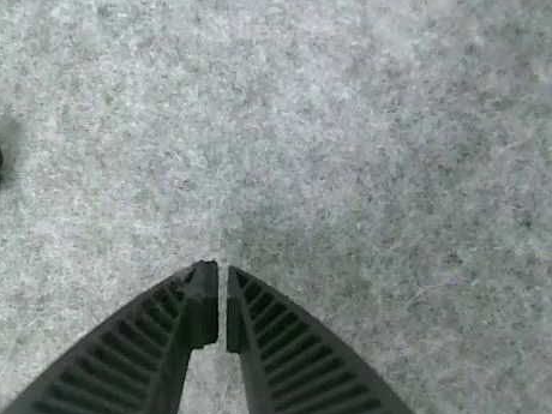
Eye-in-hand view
Prompt: Would pixel [165, 88] be more than 29 centimeters from the camera in this shot?
Response: No.

Prompt: From the camera, how far is pixel [126, 156]?
Response: Roughly 14.2 centimeters.

Prompt: What distance is pixel [443, 292] from the camera at?
Response: Roughly 13.6 centimeters.

